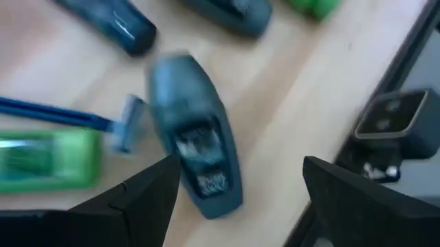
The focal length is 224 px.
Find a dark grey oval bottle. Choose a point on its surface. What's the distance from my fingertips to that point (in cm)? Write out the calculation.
Where the fingertips would meet: at (242, 165), depth ≈ 11.0 cm
Dark grey oval bottle: at (196, 147), depth ≈ 13.1 cm
Ahead = object depth - fingertip depth = 13.1 - 11.0 = 2.1 cm
Right of the fingertips ≈ -2.5 cm
Down from the fingertips ≈ -0.6 cm
Distance = √(ahead² + right² + down²) = √(2.1² + (-2.5)² + (-0.6)²) = 3.3 cm
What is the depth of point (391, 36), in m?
0.22
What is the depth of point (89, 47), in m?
0.16
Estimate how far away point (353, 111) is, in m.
0.20
